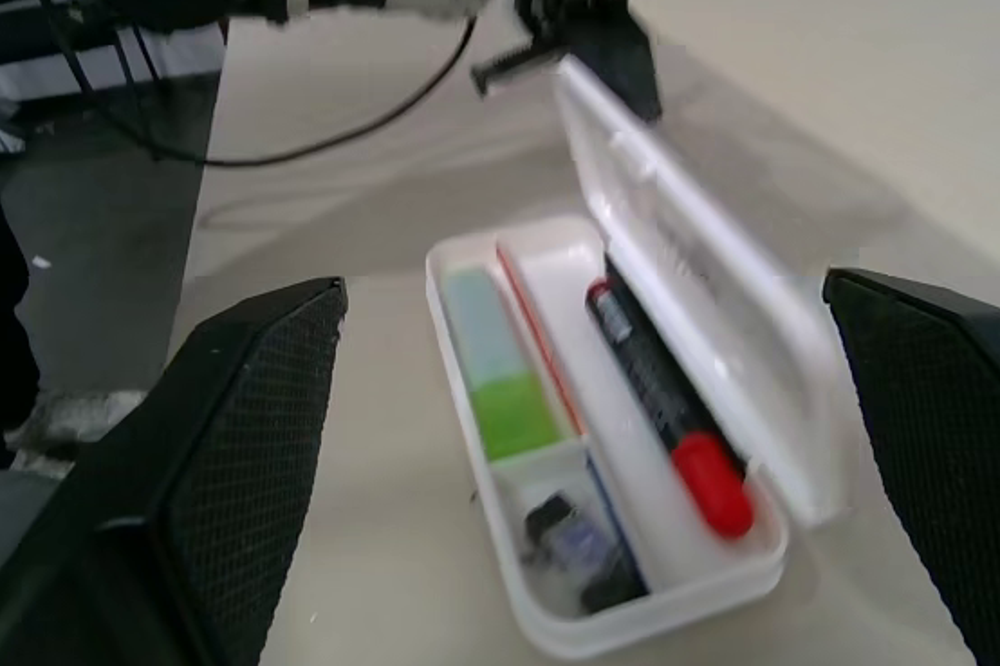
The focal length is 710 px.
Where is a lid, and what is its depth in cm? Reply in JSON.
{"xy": [663, 251], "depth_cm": 29.2}
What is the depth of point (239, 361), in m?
0.07
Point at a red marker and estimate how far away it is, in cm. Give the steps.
Location: (659, 383)
Edge pixels: (650, 419), (694, 395)
Size in the image = sqrt((694 - 650)**2 + (419 - 395)**2) = 50 px
True size ~ 2.0 cm
Distance from the camera = focal length * true size / size in the image = 710 * 2.0 / 50 = 28.4 cm
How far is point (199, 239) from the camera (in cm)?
42.3
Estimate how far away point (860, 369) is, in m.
0.09
